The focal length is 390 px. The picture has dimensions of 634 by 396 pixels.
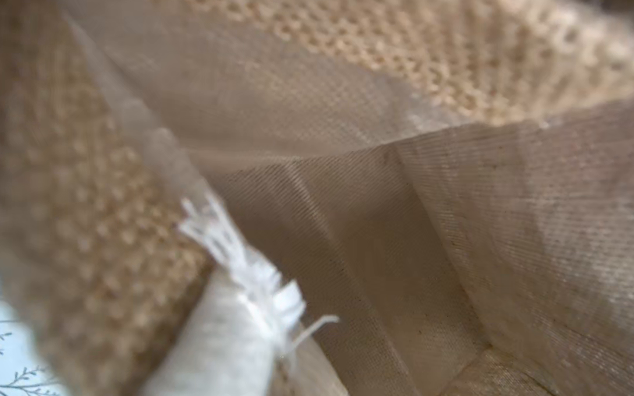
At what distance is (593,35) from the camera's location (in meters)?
0.052

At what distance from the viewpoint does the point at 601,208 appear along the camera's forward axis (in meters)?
0.110

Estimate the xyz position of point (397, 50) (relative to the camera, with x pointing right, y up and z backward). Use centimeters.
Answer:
(1.2, 2.0, -6.0)

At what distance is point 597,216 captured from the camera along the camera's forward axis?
0.111m

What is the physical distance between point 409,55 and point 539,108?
0.022 metres

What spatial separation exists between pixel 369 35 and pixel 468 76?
16 millimetres

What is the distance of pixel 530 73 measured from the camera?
5.8 centimetres

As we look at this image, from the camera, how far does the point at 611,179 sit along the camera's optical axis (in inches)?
4.10

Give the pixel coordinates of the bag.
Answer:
(538,230)

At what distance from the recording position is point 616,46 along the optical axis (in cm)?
5.2

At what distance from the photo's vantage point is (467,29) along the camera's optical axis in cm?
5.5

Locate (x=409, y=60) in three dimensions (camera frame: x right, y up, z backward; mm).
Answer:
(14, 20, -61)

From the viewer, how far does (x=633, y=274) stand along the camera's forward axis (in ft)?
0.367
